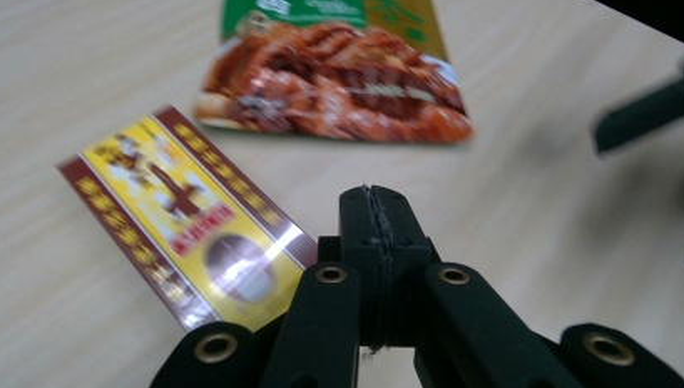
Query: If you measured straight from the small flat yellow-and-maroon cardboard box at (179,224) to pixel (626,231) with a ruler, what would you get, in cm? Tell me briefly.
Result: About 22.9 centimetres.
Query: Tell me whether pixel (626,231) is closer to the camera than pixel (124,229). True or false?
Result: false
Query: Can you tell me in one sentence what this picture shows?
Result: A closed black gripper is seen above a pale wood-grain table with a flat yellow and maroon packet and a bag of food with reddish-brown meat pictured on it.
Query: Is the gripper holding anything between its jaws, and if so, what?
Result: No, nothing is between them.
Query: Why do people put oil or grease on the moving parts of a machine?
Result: It reduces friction and wear so the parts move smoothly.
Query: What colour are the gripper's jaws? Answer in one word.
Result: Black
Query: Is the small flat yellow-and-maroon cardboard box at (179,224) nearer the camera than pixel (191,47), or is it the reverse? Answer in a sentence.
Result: The small flat yellow-and-maroon cardboard box at (179,224) is the nearer one.
